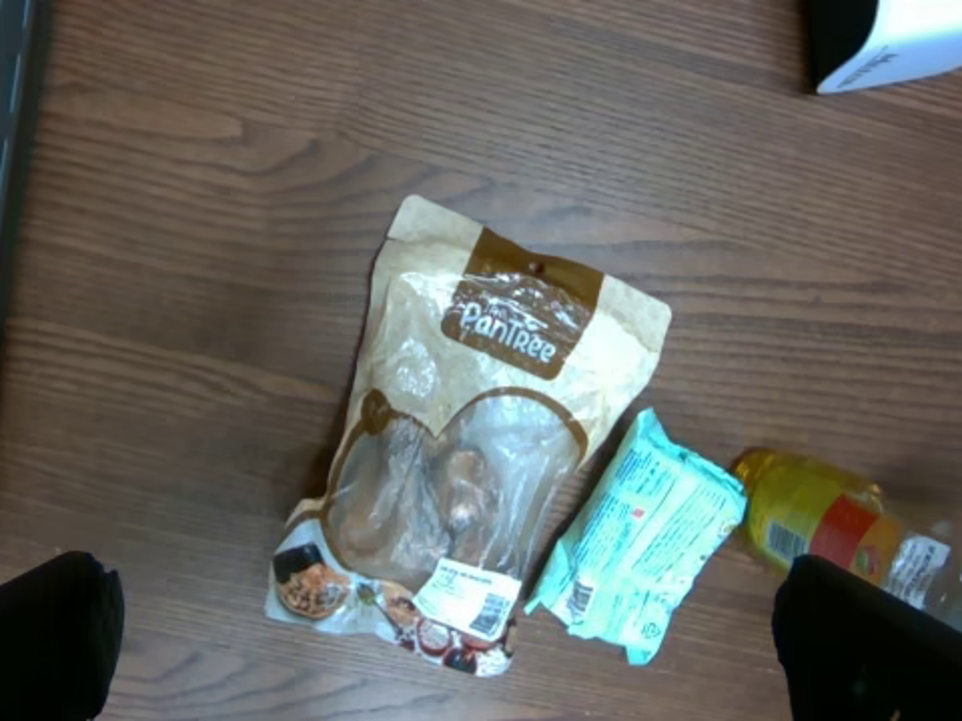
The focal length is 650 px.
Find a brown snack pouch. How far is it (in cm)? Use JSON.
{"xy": [514, 341], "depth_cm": 33.2}
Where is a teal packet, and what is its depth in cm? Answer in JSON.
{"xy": [660, 513], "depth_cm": 33.6}
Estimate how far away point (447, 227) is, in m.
0.34
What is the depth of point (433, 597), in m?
0.32
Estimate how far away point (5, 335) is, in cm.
33.2
